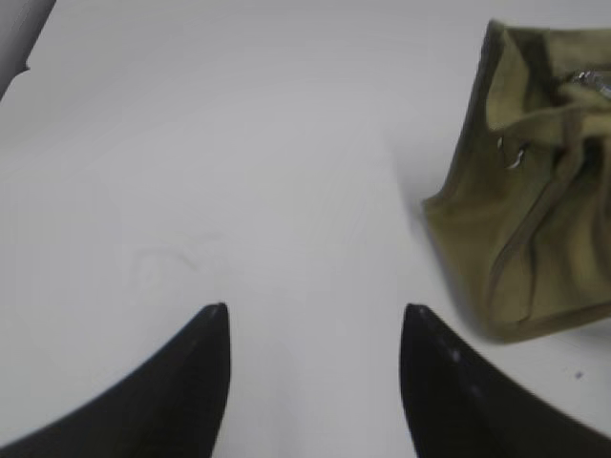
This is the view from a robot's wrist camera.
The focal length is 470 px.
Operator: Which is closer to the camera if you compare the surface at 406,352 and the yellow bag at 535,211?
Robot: surface at 406,352
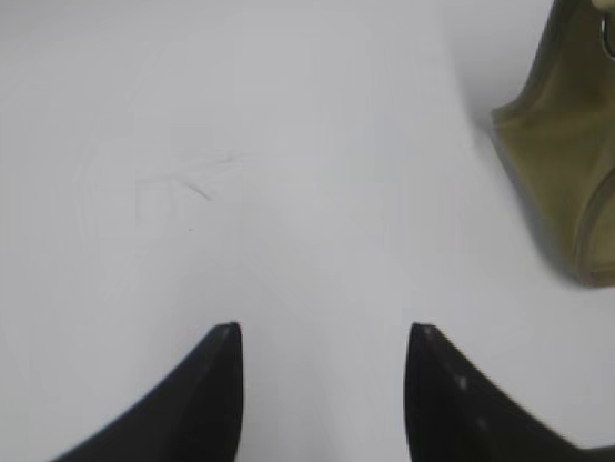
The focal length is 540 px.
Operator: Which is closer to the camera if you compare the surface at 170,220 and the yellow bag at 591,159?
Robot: yellow bag at 591,159
